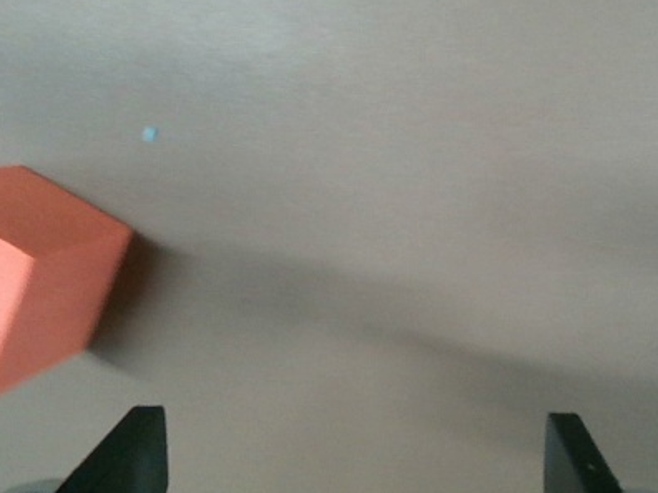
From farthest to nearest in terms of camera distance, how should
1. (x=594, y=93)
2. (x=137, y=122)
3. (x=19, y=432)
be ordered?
1. (x=19, y=432)
2. (x=137, y=122)
3. (x=594, y=93)

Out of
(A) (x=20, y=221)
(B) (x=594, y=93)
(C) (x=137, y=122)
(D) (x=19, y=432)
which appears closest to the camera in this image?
(B) (x=594, y=93)

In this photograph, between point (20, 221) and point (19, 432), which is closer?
point (20, 221)

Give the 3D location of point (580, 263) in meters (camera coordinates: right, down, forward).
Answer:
(0.096, 0.006, 0.239)

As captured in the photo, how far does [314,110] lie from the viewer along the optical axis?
0.26 meters

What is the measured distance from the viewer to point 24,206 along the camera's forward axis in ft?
0.86

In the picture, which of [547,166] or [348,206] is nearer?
[547,166]

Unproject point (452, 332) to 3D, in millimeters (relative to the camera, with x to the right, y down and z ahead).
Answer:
(50, 34, 257)

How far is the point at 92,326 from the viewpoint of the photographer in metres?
0.30

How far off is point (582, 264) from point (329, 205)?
10.1 centimetres

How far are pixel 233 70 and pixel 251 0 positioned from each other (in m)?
0.03

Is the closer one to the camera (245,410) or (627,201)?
(627,201)

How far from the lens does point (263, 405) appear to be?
286 mm

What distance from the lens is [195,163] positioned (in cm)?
27.2

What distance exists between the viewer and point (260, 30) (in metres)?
0.25

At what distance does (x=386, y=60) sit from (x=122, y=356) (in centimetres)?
17.4

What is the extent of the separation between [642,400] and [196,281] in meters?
0.19

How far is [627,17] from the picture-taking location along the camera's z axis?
0.22 meters

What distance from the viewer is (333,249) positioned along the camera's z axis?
0.866 ft

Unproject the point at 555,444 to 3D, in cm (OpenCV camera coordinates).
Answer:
(4.9, 4.3, 13.9)

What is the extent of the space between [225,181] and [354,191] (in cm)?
5.5

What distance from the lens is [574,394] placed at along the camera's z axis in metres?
0.25

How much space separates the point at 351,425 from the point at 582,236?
0.405ft
